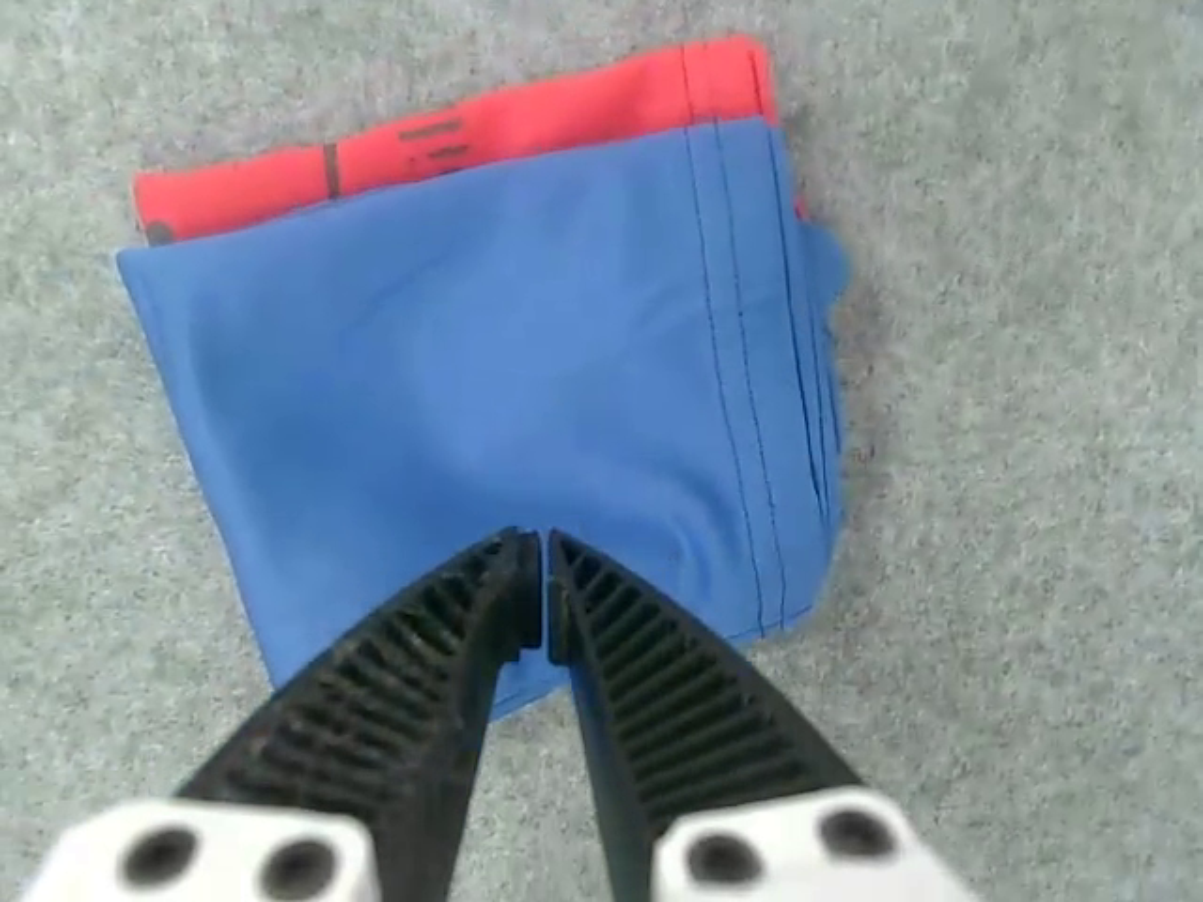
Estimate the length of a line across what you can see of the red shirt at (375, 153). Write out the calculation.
True size ≈ 17.0 cm
Edge pixels: (134, 201), (772, 76)
Size in the image = sqrt((772 - 134)^2 + (201 - 76)^2) = 650 px
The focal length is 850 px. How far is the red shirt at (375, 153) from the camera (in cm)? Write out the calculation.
Distance = focal length * true size / size in the image = 850 * 17.0 / 650 = 22.2 cm
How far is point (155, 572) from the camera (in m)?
0.252
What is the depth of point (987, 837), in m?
0.277
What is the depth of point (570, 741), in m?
0.264
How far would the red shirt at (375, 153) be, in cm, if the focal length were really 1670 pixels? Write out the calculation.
Distance = focal length * true size / size in the image = 1670 * 17.0 / 650 = 43.7 cm
